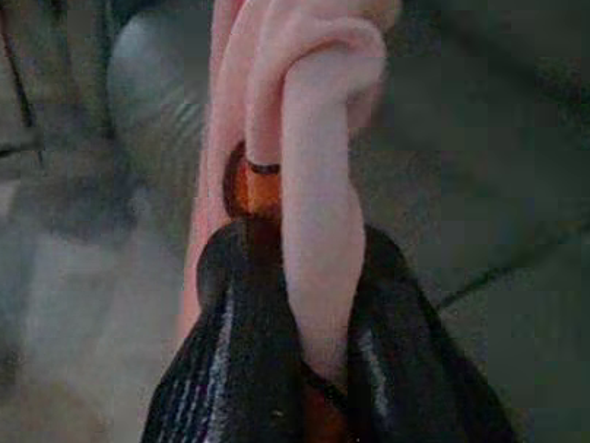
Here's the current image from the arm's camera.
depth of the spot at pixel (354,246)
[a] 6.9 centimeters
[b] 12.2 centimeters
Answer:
a
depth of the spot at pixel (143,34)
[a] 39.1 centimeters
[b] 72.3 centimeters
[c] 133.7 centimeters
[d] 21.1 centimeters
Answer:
b
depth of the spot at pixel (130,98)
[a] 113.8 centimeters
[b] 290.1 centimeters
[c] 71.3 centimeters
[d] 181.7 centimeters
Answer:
c
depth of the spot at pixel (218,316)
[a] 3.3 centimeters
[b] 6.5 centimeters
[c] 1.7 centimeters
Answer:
b
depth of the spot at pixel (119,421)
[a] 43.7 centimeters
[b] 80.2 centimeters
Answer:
b
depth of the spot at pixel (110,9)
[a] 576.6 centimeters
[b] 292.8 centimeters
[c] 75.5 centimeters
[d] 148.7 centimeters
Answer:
c
